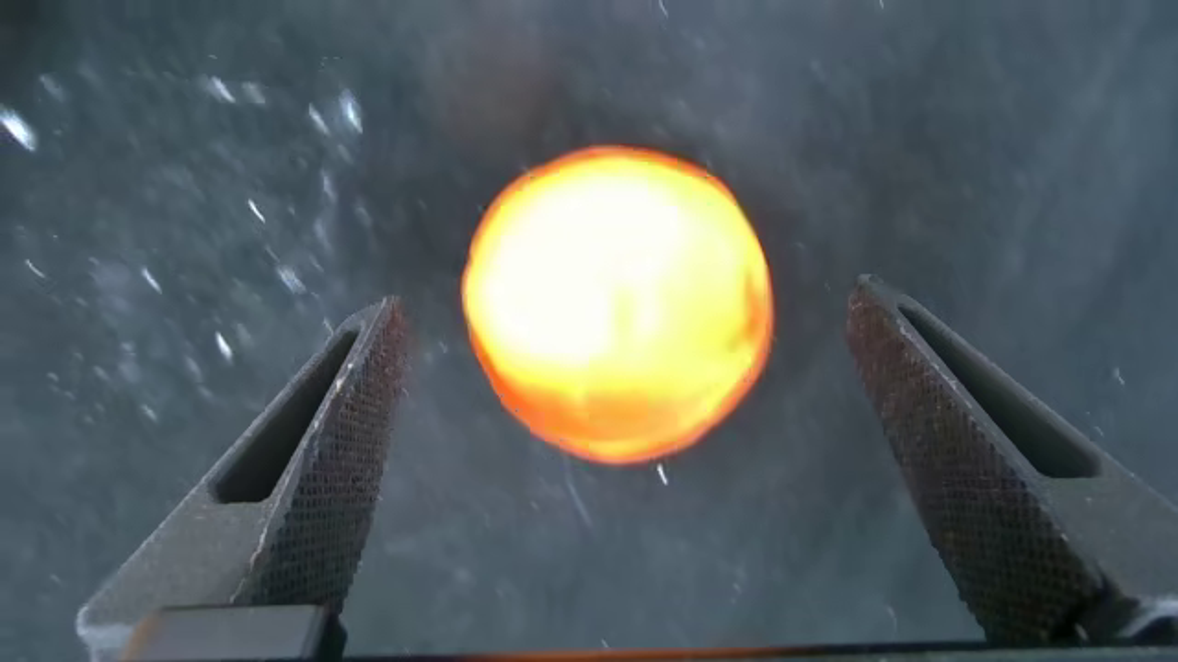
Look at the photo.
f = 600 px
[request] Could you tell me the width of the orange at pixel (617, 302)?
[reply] 6.2 cm
